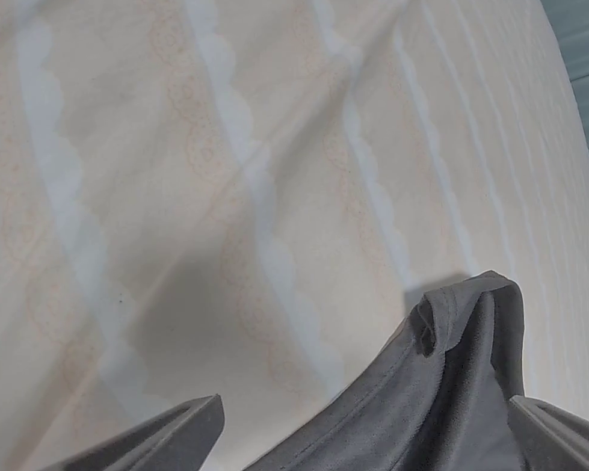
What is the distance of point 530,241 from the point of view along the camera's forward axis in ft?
0.978

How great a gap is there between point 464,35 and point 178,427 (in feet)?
1.283

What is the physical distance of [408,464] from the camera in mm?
157

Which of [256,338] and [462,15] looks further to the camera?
[462,15]

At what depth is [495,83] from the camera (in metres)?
0.298

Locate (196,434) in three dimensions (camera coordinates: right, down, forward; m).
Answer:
(-0.030, 0.056, 0.080)

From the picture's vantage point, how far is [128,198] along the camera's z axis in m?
0.114

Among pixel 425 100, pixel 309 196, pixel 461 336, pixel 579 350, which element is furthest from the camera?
pixel 579 350

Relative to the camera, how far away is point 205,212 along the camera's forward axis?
0.413ft

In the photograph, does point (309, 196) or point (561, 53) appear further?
point (561, 53)

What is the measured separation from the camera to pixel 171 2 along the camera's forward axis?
12.6cm

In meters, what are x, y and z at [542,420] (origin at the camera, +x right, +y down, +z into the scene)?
(0.062, 0.049, 0.056)

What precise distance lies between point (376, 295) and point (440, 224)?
8.0 cm

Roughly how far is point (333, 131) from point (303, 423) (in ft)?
0.490

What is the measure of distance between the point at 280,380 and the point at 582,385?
2.370 ft

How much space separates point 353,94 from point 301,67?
0.037 m

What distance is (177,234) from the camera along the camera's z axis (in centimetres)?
12.0

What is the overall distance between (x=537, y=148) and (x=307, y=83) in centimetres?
40.0

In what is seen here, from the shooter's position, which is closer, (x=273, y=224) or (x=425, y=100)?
(x=273, y=224)

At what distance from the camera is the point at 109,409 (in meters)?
0.099

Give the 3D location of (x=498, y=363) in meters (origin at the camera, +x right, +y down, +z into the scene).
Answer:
(0.168, 0.109, 0.212)

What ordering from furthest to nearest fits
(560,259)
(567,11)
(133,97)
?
(567,11), (560,259), (133,97)

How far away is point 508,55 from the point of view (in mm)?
350
